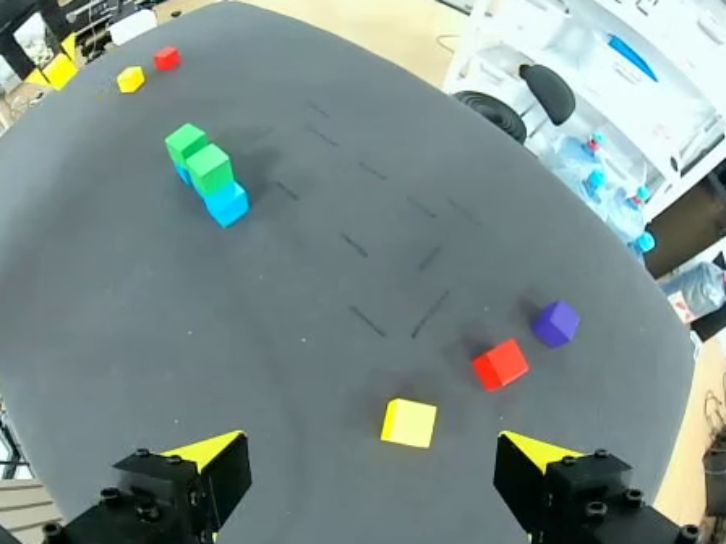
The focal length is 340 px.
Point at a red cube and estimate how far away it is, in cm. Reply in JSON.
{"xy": [499, 366], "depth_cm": 25.8}
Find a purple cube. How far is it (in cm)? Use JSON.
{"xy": [553, 321], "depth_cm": 28.3}
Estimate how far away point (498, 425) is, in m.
0.28
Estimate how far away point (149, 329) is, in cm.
24.1
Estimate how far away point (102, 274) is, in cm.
24.4
